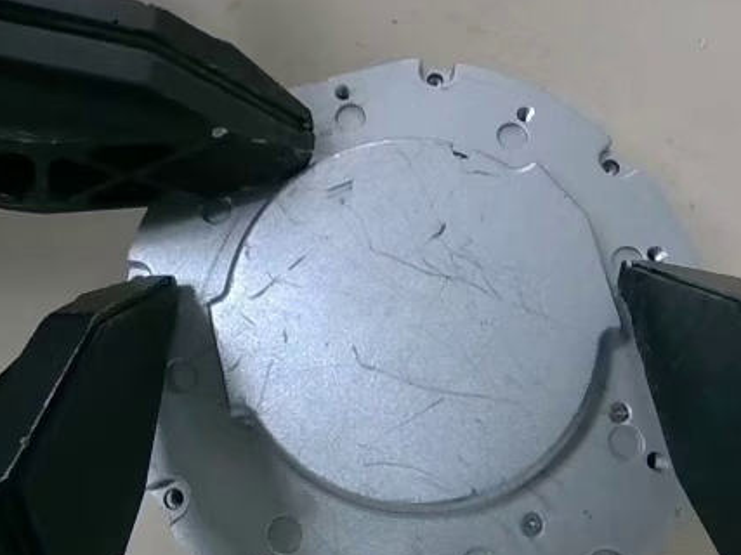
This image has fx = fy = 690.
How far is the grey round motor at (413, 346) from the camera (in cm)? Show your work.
True size ≈ 6.5 cm
Endpoints: (176, 343), (634, 349)
Size in pixels = √((634 - 176)² + (349 - 343)²) = 458 px
Depth = focal length × true size / size in pixels = 690 × 6.5 / 458 = 9.8 cm
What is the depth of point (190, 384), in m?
0.098
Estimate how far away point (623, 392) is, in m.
0.094
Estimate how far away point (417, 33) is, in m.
0.145
